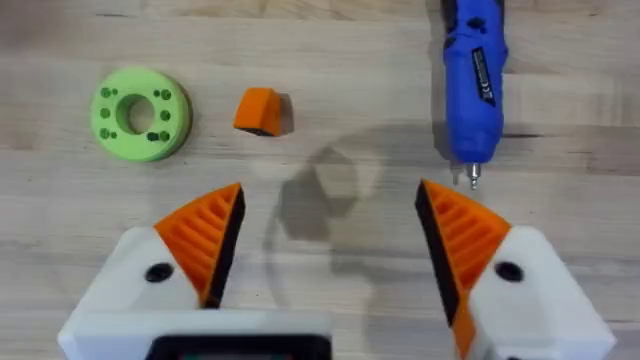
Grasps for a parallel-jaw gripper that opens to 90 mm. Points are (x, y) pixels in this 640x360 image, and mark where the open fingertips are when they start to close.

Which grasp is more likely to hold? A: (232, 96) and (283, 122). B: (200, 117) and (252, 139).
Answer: A

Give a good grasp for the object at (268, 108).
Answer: [[231, 108], [284, 109]]

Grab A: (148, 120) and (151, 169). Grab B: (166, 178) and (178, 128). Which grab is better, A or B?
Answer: A

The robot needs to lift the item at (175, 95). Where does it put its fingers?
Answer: [[134, 170], [144, 120]]

